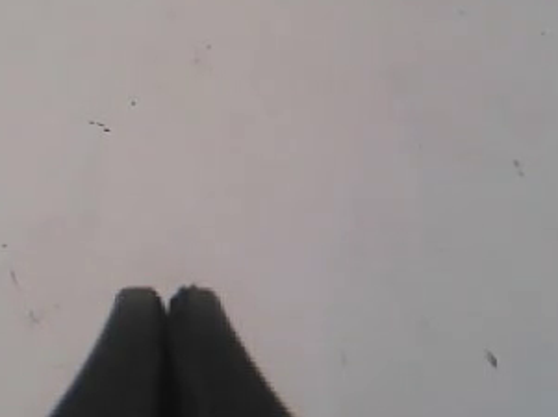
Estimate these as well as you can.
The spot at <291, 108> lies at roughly 315 mm from the camera.
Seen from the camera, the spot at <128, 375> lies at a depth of 93 mm.
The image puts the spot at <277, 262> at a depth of 274 mm.
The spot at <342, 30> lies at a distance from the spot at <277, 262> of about 111 mm.
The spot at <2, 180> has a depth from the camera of 281 mm.
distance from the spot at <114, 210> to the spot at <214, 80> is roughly 67 mm
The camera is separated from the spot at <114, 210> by 279 mm.
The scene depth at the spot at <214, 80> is 319 mm.
